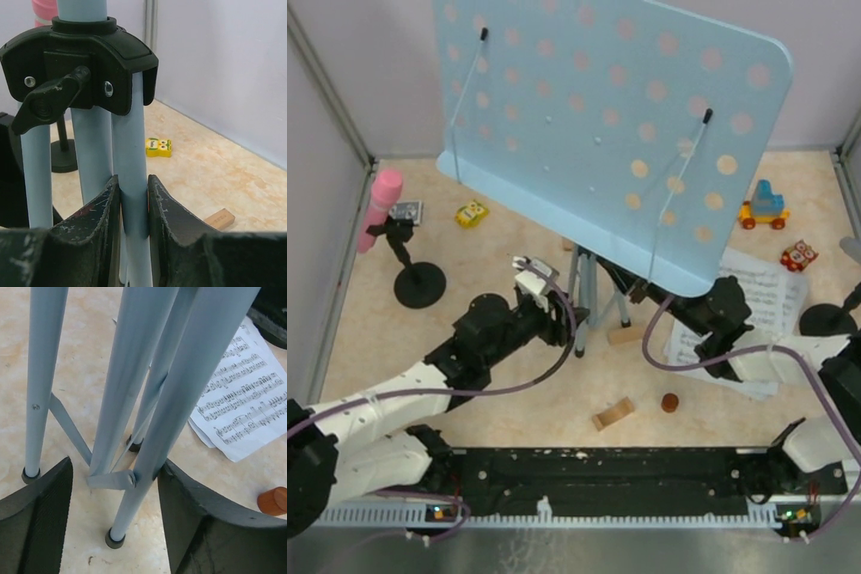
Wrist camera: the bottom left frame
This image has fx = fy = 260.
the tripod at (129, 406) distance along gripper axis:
0.9 centimetres
